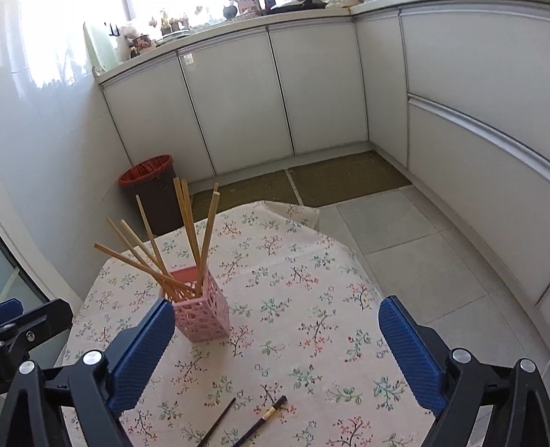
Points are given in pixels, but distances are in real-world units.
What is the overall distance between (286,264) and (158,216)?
0.801 meters

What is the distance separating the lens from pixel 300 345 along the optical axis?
1.150ft

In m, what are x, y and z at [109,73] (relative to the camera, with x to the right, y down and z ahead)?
(-0.752, -0.685, 0.902)

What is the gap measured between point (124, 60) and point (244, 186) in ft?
3.492

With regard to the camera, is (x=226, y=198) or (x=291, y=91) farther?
(x=226, y=198)

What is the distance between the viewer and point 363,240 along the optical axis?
864 millimetres

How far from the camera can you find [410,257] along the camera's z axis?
755 mm

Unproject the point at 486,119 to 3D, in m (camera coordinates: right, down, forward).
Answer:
(0.525, -0.262, 0.474)

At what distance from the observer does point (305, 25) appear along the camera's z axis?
93.9 centimetres

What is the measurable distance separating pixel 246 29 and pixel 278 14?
0.153 m

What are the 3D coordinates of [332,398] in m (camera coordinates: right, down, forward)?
(0.072, 0.218, 0.277)

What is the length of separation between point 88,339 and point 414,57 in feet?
3.858

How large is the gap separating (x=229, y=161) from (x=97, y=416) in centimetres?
131.2

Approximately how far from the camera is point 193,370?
0.346 meters

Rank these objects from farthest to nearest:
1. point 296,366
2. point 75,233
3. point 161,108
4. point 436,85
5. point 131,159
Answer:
1. point 131,159
2. point 161,108
3. point 75,233
4. point 436,85
5. point 296,366

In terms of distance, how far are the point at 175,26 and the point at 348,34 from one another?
1105mm

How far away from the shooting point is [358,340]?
335mm

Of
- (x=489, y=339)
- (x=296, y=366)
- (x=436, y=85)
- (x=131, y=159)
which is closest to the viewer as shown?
(x=296, y=366)

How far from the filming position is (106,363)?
0.065 metres

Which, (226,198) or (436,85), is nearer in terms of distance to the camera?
(436,85)

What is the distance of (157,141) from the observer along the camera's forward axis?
1161mm

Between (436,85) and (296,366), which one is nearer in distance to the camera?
(296,366)

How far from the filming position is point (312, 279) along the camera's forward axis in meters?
0.445
